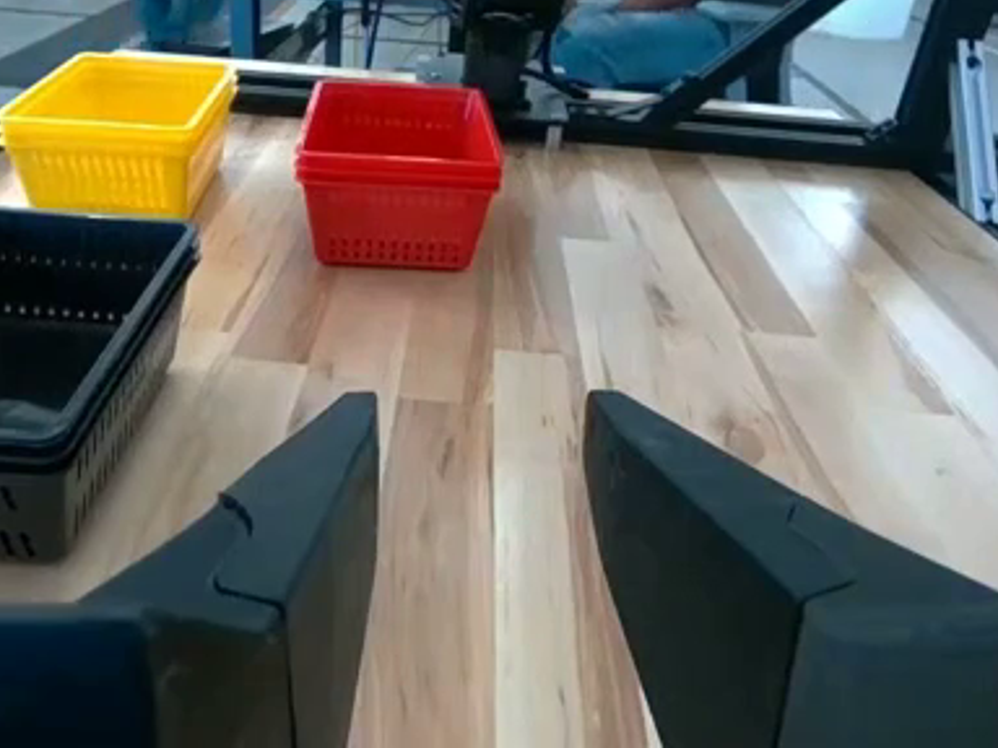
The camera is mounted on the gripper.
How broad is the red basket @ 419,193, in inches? 4.3 inches
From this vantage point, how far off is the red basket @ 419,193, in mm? 459 millimetres
